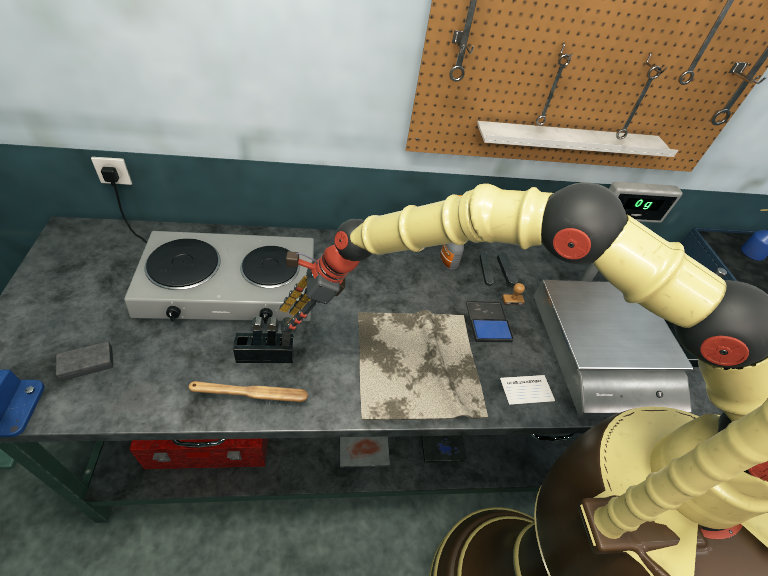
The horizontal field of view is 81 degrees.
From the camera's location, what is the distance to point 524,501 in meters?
1.847

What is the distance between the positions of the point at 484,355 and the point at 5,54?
137.0cm

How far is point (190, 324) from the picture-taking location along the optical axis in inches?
46.37

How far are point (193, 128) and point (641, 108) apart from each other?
1210 mm

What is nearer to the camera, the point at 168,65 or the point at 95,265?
the point at 168,65

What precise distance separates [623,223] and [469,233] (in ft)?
0.665

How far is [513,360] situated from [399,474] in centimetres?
67.8

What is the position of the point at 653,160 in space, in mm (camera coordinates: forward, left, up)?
(1350, -810, 383)

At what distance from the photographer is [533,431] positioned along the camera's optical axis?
111.5 centimetres

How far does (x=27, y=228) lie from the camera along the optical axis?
1.408 meters

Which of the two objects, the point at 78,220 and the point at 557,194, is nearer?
the point at 557,194

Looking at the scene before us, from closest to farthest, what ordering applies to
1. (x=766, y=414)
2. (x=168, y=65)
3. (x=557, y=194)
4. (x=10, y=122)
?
1. (x=766, y=414)
2. (x=557, y=194)
3. (x=168, y=65)
4. (x=10, y=122)

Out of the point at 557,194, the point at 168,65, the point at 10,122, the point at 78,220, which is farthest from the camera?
the point at 78,220

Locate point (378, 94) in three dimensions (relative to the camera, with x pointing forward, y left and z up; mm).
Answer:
(1168, 14, 503)

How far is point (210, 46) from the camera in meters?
1.055

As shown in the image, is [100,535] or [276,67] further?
[100,535]

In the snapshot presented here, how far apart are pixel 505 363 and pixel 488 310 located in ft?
0.594

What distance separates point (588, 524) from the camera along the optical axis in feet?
2.419

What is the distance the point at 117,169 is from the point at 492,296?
114.6 cm

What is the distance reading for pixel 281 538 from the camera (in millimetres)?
1651

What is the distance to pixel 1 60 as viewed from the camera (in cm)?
104.7

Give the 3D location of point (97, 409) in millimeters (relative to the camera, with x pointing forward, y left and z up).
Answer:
(1000, 637, -270)

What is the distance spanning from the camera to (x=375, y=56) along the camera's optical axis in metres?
1.097
